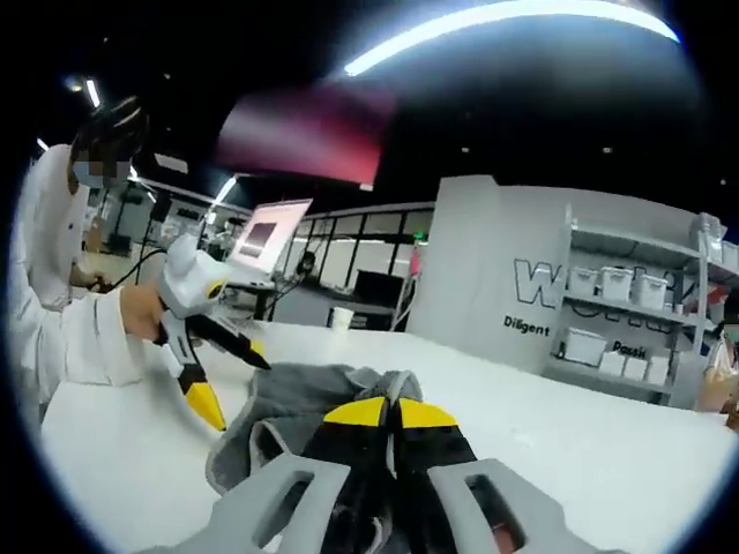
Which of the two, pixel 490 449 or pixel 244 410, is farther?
pixel 490 449

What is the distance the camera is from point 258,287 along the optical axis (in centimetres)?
53.2

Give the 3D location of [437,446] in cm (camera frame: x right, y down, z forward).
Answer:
(1.9, 5.7, 7.3)

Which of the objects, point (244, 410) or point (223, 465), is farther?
point (244, 410)

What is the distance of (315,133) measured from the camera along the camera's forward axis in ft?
1.955

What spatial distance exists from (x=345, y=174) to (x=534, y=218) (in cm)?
258.0

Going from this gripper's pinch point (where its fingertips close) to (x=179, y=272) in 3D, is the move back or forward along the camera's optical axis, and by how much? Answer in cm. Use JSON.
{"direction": "forward", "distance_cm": 5.4}

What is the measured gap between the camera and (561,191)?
84.29 inches

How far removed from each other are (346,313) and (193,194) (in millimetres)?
6523

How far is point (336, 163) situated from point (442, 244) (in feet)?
8.194

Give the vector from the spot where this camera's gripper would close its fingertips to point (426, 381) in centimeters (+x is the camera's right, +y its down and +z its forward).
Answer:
(9.1, 16.5, 41.0)

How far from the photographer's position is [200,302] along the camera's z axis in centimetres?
20.5

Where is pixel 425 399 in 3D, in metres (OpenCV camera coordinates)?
(0.081, 0.215, 0.429)

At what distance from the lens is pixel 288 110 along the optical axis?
0.591 meters

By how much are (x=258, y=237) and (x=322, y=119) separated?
16.32 inches

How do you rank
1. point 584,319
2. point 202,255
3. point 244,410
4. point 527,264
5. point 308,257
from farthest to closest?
point 308,257 → point 527,264 → point 584,319 → point 202,255 → point 244,410

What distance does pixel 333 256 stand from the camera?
533.0 centimetres

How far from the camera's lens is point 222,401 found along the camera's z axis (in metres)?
0.236

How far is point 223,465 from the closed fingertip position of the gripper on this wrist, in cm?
17.5

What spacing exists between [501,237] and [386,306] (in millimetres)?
1627

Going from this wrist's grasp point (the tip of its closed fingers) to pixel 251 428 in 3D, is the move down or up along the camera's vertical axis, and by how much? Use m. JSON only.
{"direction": "down", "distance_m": 0.071}

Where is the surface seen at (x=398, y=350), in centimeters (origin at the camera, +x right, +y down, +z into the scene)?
(5.5, 21.4, 81.6)

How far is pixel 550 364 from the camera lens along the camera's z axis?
1582 millimetres

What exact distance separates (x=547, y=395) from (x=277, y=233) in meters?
0.904

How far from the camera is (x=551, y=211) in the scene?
7.280ft

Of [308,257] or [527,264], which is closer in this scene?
[527,264]

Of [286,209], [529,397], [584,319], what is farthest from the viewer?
[584,319]
